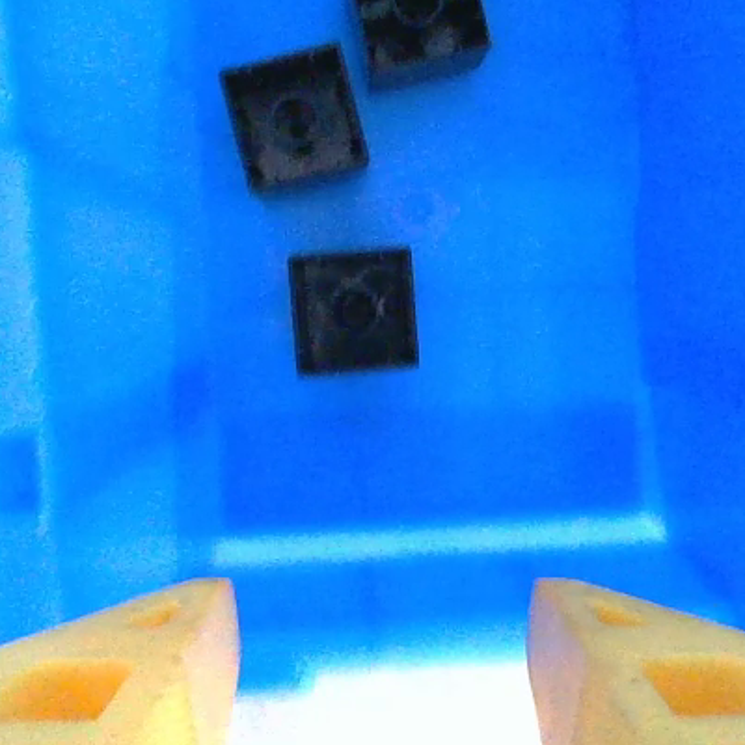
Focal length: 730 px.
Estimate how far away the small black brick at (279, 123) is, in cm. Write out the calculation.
Real span ≈ 3.2 cm
Opposite edges: (236, 134), (355, 104)
Span in pixels = √((355 - 236)² + (134 - 104)²) = 123 px
Distance = focal length · real span / span in pixels = 730 · 3.2 / 123 = 19.0 cm
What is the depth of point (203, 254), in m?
0.206
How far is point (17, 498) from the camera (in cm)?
10.5
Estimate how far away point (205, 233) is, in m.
0.208
